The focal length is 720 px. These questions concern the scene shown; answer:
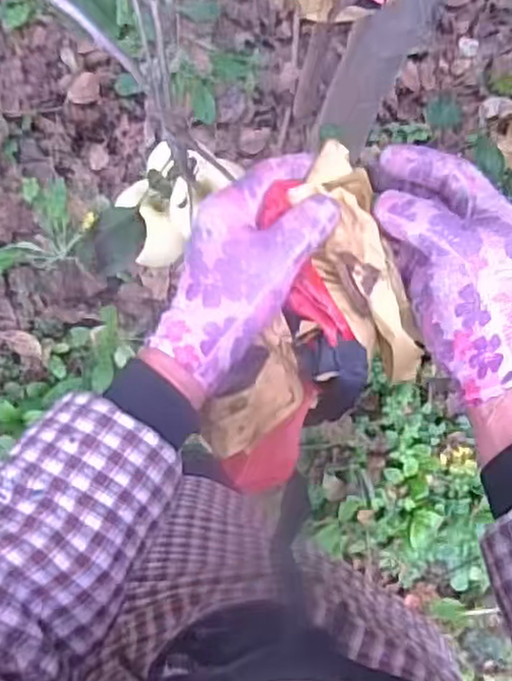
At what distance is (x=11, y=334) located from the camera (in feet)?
4.464

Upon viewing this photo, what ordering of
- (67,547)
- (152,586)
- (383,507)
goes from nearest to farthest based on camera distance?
(67,547)
(152,586)
(383,507)

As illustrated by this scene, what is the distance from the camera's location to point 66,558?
0.363 m

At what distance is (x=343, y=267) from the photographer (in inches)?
17.39

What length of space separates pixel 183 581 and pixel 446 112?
1.214 metres

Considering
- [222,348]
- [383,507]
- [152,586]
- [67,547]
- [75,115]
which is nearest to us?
[67,547]

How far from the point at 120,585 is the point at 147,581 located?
0.790 feet

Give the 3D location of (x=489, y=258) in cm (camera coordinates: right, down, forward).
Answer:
(12.6, -4.3, 38.7)

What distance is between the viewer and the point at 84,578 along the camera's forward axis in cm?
36.8

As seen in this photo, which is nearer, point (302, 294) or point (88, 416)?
point (88, 416)

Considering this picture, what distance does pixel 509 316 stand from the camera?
0.384m

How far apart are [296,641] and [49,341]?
104.2cm

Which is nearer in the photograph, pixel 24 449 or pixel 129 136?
pixel 24 449

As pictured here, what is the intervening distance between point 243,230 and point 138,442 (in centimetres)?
13.7

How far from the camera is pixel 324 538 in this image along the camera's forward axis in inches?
48.63

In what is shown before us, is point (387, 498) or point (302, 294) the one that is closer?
point (302, 294)

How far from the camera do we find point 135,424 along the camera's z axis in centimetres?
39.3

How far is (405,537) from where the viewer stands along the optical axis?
122.4 centimetres

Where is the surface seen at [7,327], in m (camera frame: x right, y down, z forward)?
(-0.456, -0.020, 1.364)

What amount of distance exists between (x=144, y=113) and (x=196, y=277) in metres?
1.128

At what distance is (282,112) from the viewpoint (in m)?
1.444

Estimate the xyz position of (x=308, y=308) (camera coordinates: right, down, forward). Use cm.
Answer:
(3.3, -1.9, 45.1)

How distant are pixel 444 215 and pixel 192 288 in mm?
147
